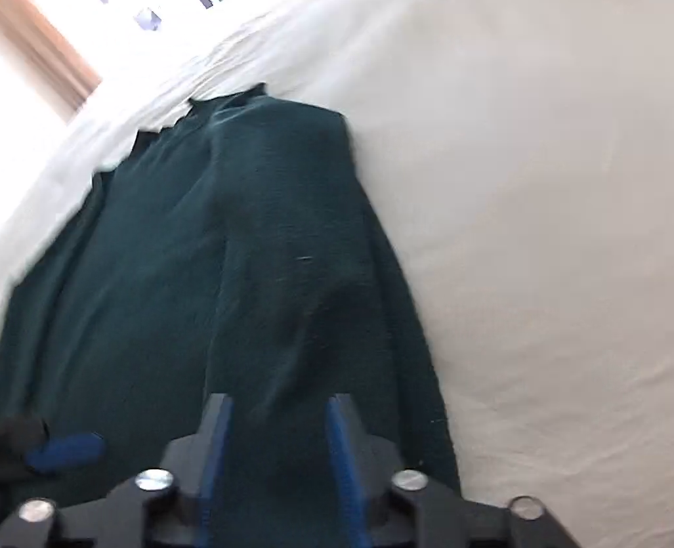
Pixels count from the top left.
Depth estimate for the dark green garment @ (251, 266), please. Measure in mm.
243
Tell me the distance from the viewpoint to the white bed @ (572, 214). Measure in mm.
204
Looking at this photo, what's the depth of pixel (261, 479) in mm?
168
how far between the white bed @ (572, 214) and the dark green garment @ (251, 266)
Measure in mm.
198
Which of pixel (476, 115) and pixel (361, 10) is the camera farther from?
pixel (361, 10)
